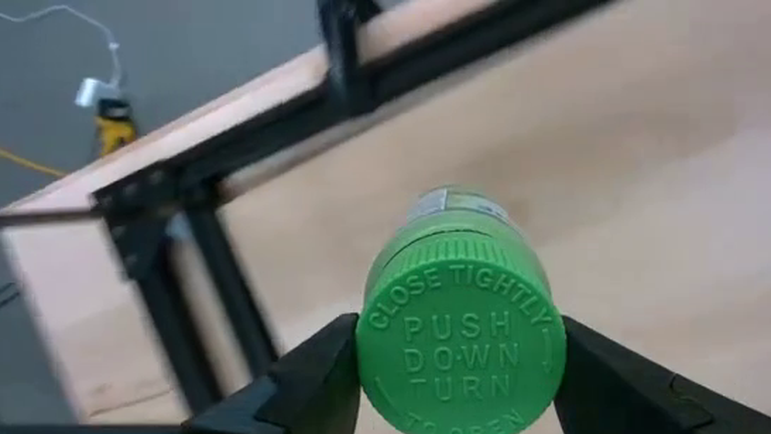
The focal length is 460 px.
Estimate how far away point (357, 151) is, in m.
0.225
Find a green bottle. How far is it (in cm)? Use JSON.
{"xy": [461, 339], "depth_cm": 9.2}
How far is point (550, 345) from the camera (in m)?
0.091
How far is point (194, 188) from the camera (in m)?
0.273
